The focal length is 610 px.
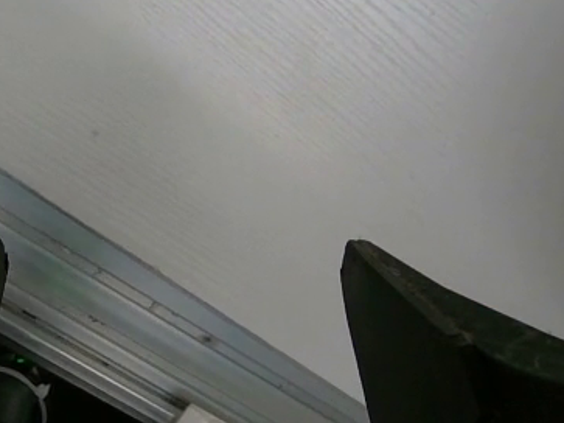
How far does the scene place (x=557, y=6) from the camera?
36.7cm

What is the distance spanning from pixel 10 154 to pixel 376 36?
21.4 centimetres

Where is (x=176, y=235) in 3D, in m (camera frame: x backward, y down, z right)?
(-0.350, 0.014, -0.062)

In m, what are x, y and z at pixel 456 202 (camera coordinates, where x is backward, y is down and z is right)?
(-0.384, -0.006, 0.103)

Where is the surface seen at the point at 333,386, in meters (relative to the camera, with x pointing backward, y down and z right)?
(-0.399, 0.110, 0.031)

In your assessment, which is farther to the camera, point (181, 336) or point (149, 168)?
point (181, 336)

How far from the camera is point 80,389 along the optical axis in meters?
0.36

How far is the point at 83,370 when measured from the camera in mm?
362

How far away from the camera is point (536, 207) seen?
397mm

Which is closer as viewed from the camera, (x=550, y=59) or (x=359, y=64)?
(x=359, y=64)

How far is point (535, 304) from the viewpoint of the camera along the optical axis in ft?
1.36

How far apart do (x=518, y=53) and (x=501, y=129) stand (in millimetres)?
44

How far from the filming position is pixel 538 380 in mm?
72

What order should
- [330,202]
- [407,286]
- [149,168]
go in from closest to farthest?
[407,286] < [149,168] < [330,202]

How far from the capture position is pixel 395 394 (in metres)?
0.12

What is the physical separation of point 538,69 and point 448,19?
6.3cm

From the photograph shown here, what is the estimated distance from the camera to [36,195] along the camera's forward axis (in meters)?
0.33

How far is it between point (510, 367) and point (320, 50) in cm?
28.6

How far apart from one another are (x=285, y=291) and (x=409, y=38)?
0.534ft

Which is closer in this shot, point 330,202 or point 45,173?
point 45,173

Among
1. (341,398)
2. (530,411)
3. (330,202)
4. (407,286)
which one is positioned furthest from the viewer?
(341,398)

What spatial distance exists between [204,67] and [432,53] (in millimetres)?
131

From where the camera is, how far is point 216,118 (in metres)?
0.34
